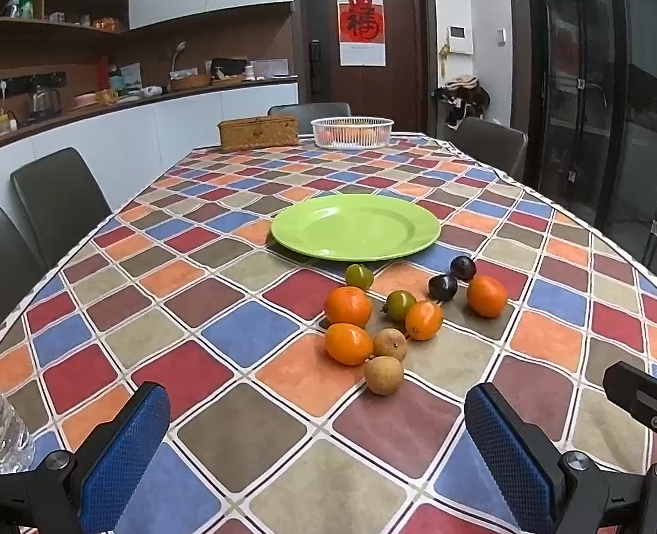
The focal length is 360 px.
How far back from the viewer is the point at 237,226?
1.695 ft

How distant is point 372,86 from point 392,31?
18.37 inches

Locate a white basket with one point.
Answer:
(352, 131)

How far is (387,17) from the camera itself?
2.122 meters

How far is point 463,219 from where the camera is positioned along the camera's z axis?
1.709 feet

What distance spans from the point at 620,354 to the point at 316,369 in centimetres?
28.4

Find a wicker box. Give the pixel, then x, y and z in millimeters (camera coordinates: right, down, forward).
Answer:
(258, 130), at (-219, -434, 1071)

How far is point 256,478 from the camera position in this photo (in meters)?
0.183

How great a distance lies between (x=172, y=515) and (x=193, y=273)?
11.32 inches

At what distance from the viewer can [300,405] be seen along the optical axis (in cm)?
23.2

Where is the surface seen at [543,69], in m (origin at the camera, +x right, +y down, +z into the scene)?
(1.235, -1.145, 1.564)

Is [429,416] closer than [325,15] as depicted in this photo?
Yes

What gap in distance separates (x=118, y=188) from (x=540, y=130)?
2278 millimetres

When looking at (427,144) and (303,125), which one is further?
(303,125)

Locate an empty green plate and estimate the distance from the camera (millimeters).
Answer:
[356,226], 489 millimeters

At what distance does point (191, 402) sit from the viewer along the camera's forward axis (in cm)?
23.4

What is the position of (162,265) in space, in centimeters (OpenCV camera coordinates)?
(-21.0, -0.4, 42.3)

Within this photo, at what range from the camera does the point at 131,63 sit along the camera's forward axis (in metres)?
1.907

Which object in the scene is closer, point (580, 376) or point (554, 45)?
point (580, 376)

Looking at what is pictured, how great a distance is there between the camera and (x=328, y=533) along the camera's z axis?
0.497 ft
